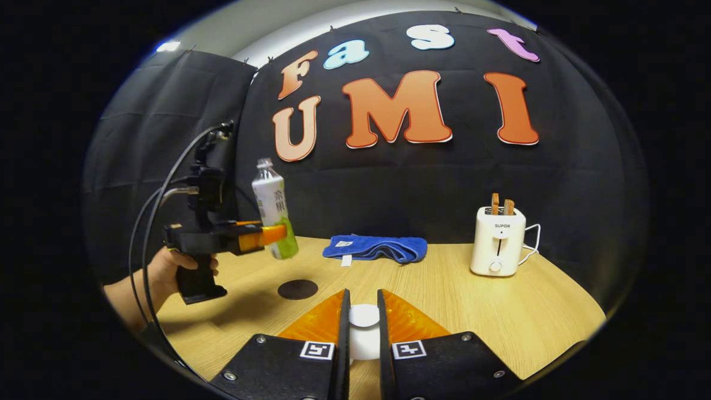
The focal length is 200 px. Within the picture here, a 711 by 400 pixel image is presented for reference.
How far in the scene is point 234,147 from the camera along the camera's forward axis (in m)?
0.91

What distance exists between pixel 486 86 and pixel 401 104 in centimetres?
29.3

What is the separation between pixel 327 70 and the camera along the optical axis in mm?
622

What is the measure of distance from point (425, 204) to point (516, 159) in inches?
13.06

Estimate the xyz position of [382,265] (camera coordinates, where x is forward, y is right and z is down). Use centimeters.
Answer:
(48.4, 7.3, 20.1)

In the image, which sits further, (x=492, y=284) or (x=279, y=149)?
(x=279, y=149)

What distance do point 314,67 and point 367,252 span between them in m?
0.90

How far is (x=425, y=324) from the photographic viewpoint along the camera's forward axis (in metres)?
0.09

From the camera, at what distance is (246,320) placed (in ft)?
0.75

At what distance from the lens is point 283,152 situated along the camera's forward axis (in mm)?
773

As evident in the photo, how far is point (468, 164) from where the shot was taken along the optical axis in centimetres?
46.0

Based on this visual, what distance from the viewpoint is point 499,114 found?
36.5 centimetres

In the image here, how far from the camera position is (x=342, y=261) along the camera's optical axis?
1.731 ft

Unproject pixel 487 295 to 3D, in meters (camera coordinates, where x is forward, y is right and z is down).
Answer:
(0.247, 0.247, 0.200)

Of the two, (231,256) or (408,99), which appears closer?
(408,99)

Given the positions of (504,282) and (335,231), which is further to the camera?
(335,231)

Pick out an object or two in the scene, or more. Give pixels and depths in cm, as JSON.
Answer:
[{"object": "teacup lid", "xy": [363, 316], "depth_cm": 10.6}, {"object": "coaster", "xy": [298, 289], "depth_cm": 35.9}, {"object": "bottle", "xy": [273, 210], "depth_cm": 28.7}, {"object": "folded blue towel", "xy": [376, 247], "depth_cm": 52.5}, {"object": "white toaster", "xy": [498, 241], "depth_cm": 28.9}]

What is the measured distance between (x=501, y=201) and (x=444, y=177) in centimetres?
19.5
